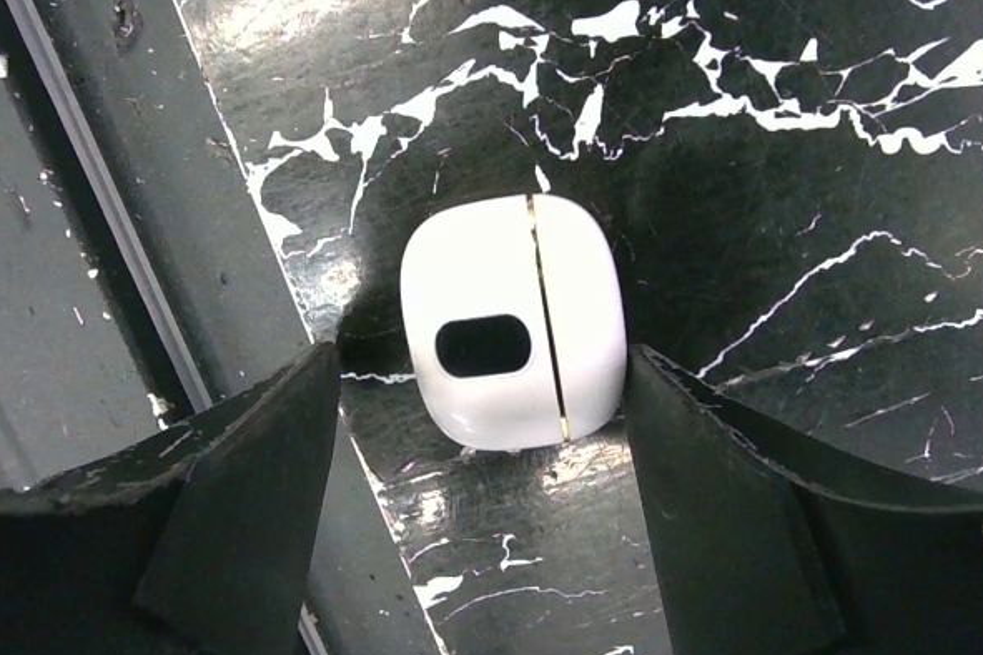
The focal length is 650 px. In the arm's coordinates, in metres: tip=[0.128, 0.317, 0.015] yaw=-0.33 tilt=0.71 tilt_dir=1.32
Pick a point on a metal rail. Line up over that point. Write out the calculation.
Metal rail: at (82, 148)
Spot straight below the gripper: (474, 356)
Gap right in the picture ≈ -0.092 m
Gap up in the picture ≈ 0.048 m
Picture right, in the arm's axes = (cos(yaw), sin(yaw)) = (cos(-0.33), sin(-0.33)) = (0.946, -0.324)
Picture up, in the arm's axes = (-sin(yaw), cos(yaw)) = (0.324, 0.946)
Move = gap right * picture right + gap up * picture up = -0.092 * (0.946, -0.324) + 0.048 * (0.324, 0.946) = (-0.071, 0.075) m
New position = tip + move = (0.128, 0.317) + (-0.071, 0.075) = (0.057, 0.392) m
Length of the move = sqrt((-0.071)^2 + 0.075^2) = 0.103 m
Lined up before moving (within 0.02 m)? 0.103 >= 0.02, so no
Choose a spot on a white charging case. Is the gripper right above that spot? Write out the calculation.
White charging case: at (513, 318)
Spot straight below the gripper: (474, 356)
Gap right in the picture ≈ 0.008 m
Gap up in the picture ≈ 0.012 m
Picture right, in the arm's axes = (cos(yaw), sin(yaw)) = (cos(-0.33), sin(-0.33)) = (0.946, -0.324)
Picture up, in the arm's axes = (-sin(yaw), cos(yaw)) = (0.324, 0.946)
Move = gap right * picture right + gap up * picture up = 0.008 * (0.946, -0.324) + 0.012 * (0.324, 0.946) = (0.011, 0.009) m
New position = tip + move = (0.128, 0.317) + (0.011, 0.009) = (0.139, 0.326) m
Length of the move = sqrt(0.011^2 + 0.009^2) = 0.014 m
Lined up (within 0.02 m)? 0.014 < 0.02, so yes
